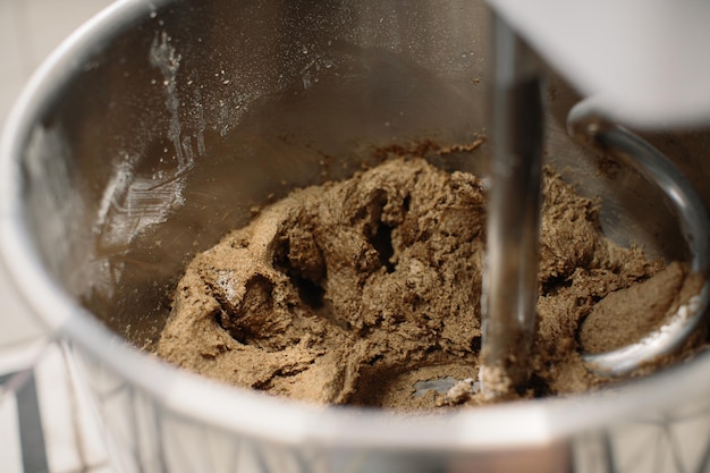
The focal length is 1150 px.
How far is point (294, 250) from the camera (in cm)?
63.5
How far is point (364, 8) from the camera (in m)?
0.610
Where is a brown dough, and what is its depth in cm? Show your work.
Position in the image: (402, 294)
Edge pixels: (175, 307), (683, 276)
Span in pixels = √((683 − 175)² + (307 − 276)²) = 509 px
Physical span ≈ 27.2 cm
Depth = focal length × physical span ÷ span in pixels = 1150 × 27.2 ÷ 509 = 61.5 cm
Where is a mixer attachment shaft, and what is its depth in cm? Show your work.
Position in the image: (513, 218)
Edge pixels: (506, 395), (516, 37)
Span in pixels = √((516 − 506)² + (395 − 37)²) = 358 px
Physical span ≈ 14.1 cm
Depth = focal length × physical span ÷ span in pixels = 1150 × 14.1 ÷ 358 = 45.3 cm
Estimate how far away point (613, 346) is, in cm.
55.6
